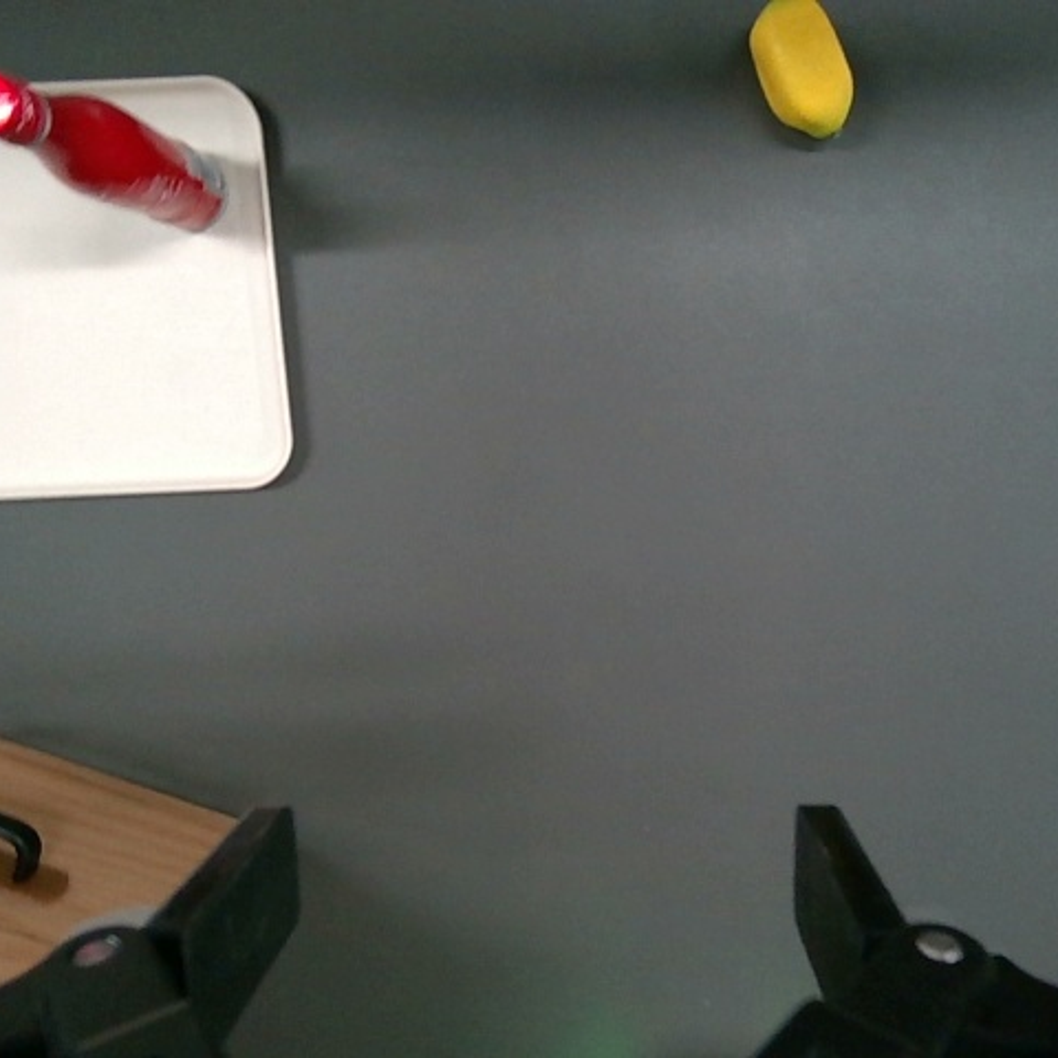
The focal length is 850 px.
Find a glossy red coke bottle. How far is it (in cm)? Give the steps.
Pixel: (87, 142)
Opposite edges: (73, 187), (113, 106)
Apparent size = √((113 - 73)² + (187 - 106)²) = 90 px
Real size ≈ 4.5 cm
Distance from the camera = focal length × real size / apparent size = 850 × 4.5 / 90 = 42.5 cm
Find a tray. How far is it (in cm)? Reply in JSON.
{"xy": [73, 347], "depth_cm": 57.4}
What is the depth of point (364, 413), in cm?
58.5
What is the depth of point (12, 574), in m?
0.602
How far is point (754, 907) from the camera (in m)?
0.652
